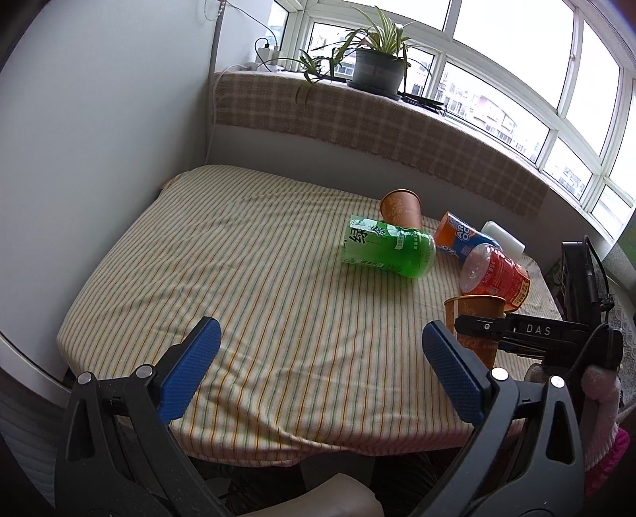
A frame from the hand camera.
From where this photo was taken, how far away is the striped tablecloth located at (x=246, y=270) (metres)?
=> 0.277 m
How far does the camera sit from the surface at (x=345, y=90) (metres)?
=> 0.428 m
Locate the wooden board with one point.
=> not in this picture
Locate a checked ledge and estimate the distance from the camera (metres).
=> (x=377, y=123), 0.464 m
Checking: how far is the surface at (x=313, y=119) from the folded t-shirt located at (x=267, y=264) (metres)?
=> not in view
What's the distance to the surface at (x=216, y=202) from the camera position (metres)?
=> 0.363 m
